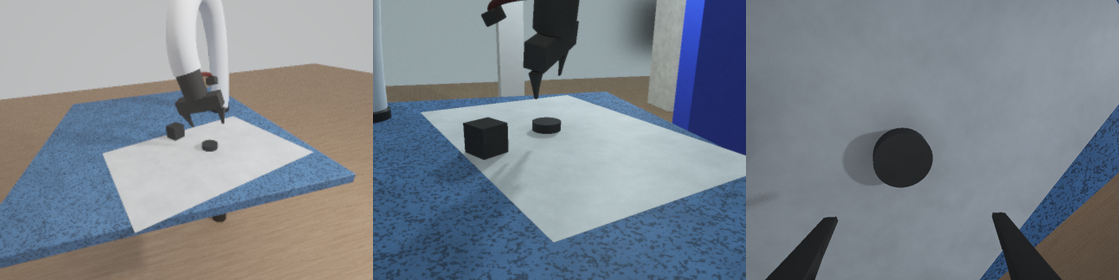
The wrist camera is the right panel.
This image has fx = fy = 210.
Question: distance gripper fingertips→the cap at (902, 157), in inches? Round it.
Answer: 3 inches

